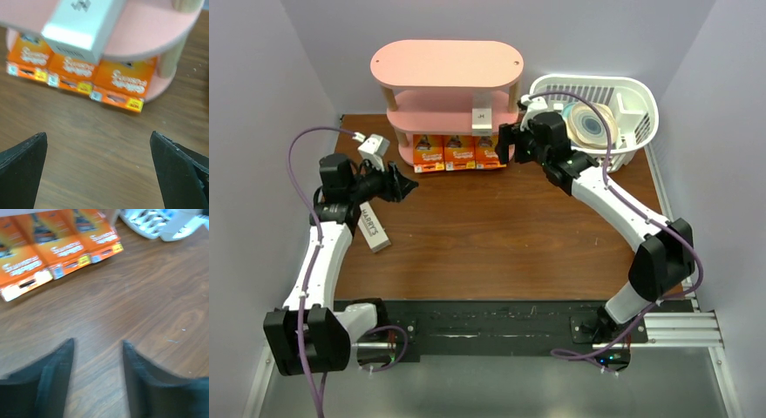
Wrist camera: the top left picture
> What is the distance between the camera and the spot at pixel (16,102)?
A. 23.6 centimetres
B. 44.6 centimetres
B
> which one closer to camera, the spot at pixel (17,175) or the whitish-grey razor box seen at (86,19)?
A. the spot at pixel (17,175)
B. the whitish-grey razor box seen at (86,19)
A
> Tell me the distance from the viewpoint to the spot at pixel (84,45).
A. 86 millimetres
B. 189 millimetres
B
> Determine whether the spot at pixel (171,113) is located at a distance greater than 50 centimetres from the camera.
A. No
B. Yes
A
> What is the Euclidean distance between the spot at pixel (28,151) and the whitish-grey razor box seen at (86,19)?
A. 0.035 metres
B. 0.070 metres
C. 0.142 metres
C
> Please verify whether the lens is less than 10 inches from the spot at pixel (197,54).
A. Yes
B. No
B
